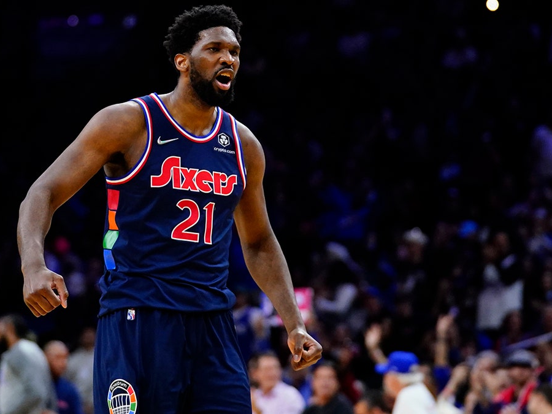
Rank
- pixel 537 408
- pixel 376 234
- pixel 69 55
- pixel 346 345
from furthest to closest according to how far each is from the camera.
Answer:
pixel 69 55 → pixel 376 234 → pixel 346 345 → pixel 537 408

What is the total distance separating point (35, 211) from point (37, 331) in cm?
2099

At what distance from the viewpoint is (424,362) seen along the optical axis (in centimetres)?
2269

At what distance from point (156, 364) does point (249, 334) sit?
16843 millimetres

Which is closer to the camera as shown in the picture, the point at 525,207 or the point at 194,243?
the point at 194,243

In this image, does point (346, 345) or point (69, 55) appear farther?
point (69, 55)

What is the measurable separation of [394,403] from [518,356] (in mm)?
1311

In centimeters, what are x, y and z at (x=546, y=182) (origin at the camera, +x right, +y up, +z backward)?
(370, 33, -2761)

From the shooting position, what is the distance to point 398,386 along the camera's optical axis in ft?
60.7

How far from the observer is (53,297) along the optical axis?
701 cm

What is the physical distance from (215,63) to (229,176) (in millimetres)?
481

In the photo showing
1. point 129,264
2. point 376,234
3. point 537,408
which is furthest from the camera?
point 376,234

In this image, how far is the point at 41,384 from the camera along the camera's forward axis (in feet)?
59.4

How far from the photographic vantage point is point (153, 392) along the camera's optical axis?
7.84 meters

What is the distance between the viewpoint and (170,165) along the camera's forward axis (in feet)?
27.0

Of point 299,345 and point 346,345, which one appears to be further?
point 346,345

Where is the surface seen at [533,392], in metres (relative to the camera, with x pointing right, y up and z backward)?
(2.08, -1.50, -16.34)

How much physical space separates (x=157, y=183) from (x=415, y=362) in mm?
10742

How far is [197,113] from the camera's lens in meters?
8.59

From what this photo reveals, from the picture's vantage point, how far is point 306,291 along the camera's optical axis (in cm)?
2220

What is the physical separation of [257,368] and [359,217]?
1071 cm

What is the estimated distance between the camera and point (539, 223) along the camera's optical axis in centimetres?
2545

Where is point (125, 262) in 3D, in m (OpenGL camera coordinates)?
(-0.61, -0.22, -8.16)
